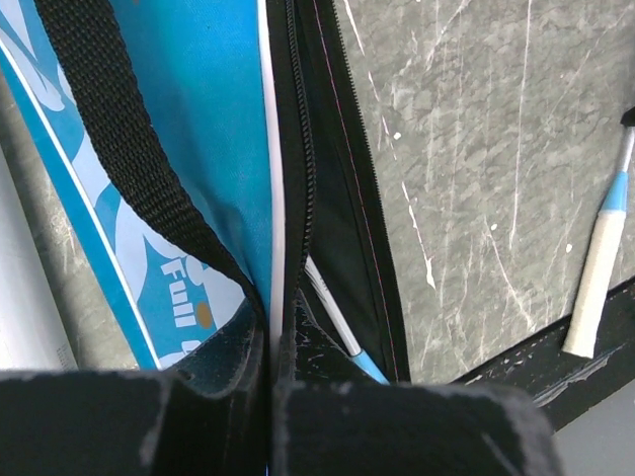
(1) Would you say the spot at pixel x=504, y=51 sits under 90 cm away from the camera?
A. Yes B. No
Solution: A
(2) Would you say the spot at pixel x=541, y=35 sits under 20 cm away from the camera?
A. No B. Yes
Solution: A
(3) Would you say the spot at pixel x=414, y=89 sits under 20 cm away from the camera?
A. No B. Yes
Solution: A
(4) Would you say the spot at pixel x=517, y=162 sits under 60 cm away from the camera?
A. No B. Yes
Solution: B
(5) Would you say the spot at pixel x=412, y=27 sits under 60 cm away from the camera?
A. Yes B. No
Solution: A
